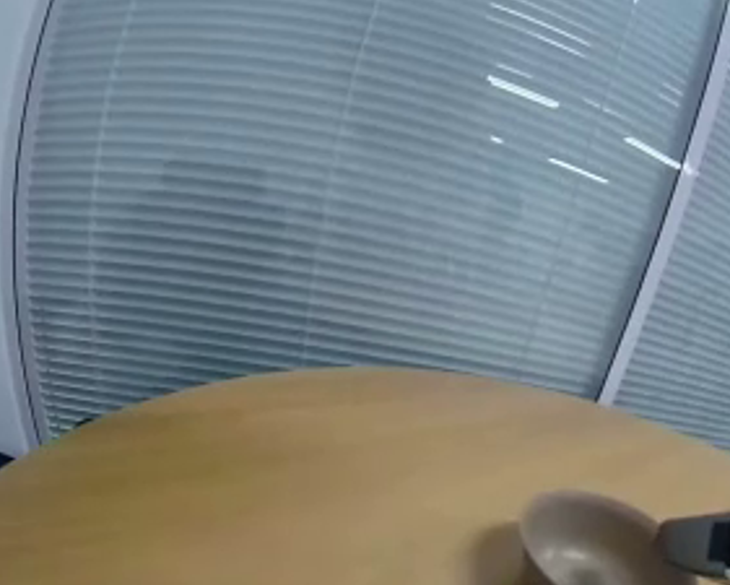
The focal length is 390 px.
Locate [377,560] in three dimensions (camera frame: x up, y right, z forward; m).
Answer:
(-0.161, -0.001, 0.207)

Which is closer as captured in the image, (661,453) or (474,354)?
(661,453)

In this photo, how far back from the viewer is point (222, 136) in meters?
0.59

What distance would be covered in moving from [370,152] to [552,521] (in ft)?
1.72

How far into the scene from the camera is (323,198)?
59.7 cm

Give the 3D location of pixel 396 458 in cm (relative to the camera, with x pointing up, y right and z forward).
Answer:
(-14.4, 2.2, 32.5)

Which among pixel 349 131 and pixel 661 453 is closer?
pixel 661 453

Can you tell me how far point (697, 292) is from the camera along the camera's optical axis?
1.824 feet

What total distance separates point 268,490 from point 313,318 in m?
0.37

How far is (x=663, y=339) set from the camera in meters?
0.58

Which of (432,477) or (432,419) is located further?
(432,419)

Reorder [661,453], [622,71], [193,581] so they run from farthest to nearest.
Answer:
[622,71] > [661,453] > [193,581]

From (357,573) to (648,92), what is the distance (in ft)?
2.46

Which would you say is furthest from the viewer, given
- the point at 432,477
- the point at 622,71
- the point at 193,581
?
the point at 622,71

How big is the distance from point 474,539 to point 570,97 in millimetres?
618

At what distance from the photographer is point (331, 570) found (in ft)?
0.64

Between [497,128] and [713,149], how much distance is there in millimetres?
386

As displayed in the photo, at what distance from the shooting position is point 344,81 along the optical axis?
0.57m

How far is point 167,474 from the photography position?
0.896 ft

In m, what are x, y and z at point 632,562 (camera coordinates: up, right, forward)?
(-0.170, 0.166, 0.169)

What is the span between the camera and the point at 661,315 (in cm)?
57.1

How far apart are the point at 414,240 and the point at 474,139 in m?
0.17

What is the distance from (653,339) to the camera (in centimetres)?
57.8
